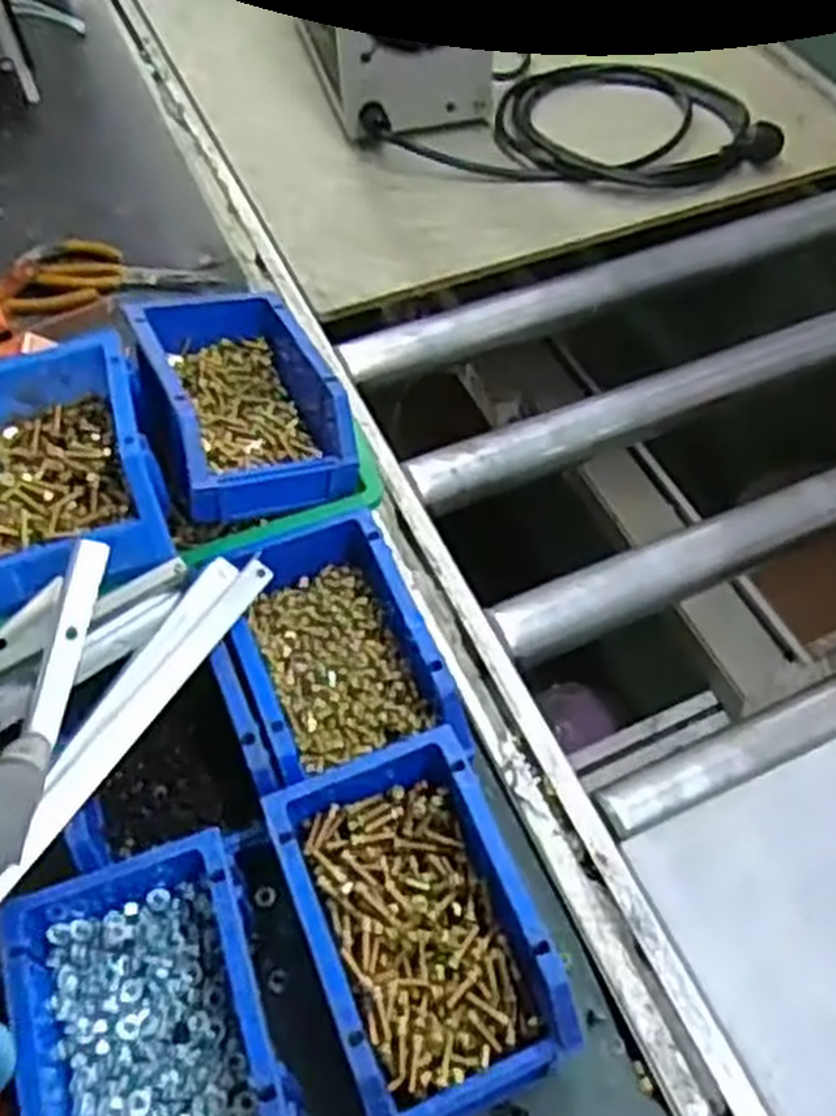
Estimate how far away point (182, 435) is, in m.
0.576
